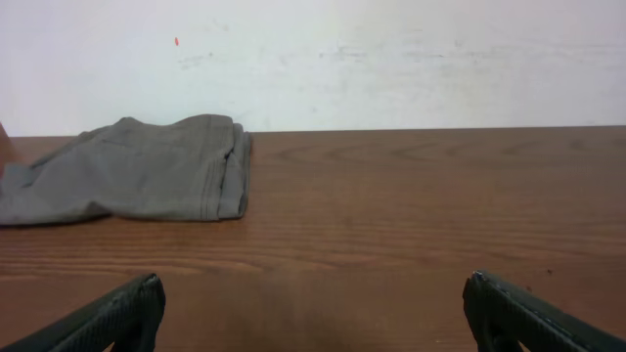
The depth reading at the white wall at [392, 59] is 55.1 cm.
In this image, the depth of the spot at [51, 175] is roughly 39.3 cm.
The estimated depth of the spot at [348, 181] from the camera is 46.3 cm.
